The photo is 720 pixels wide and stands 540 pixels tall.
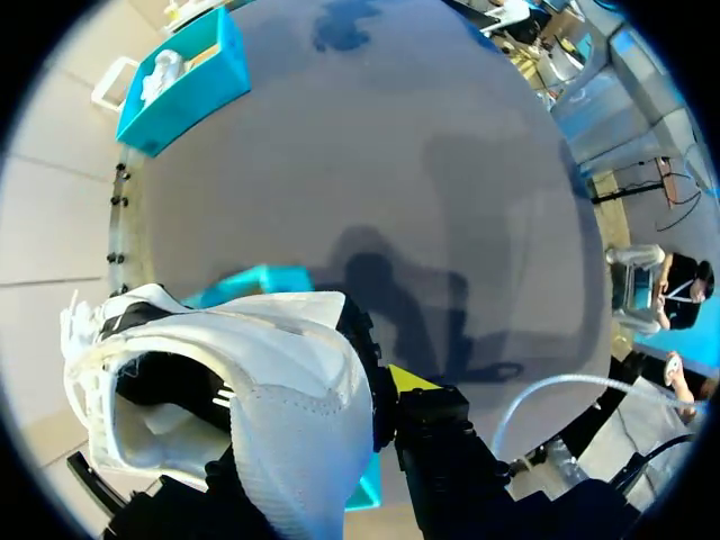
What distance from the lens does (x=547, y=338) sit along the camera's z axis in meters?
0.343

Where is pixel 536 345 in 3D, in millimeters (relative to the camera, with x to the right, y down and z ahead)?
(338, 134, 345)

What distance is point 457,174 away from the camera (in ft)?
1.126

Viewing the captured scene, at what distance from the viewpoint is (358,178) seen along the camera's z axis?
35.0 centimetres

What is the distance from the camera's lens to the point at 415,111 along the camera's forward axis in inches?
13.46

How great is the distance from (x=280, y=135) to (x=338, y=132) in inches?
4.07

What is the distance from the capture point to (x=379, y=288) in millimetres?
354

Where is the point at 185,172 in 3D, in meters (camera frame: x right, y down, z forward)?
(-0.359, -0.213, 0.363)

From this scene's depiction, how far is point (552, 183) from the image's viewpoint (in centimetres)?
33.3

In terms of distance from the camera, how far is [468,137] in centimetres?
34.0

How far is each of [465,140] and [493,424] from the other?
546 millimetres

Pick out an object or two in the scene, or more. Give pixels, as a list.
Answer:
- shoe (260,384)

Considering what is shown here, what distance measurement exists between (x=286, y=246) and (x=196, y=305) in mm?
171

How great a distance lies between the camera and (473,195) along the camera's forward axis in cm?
34.3

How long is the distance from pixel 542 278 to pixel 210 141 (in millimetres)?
697
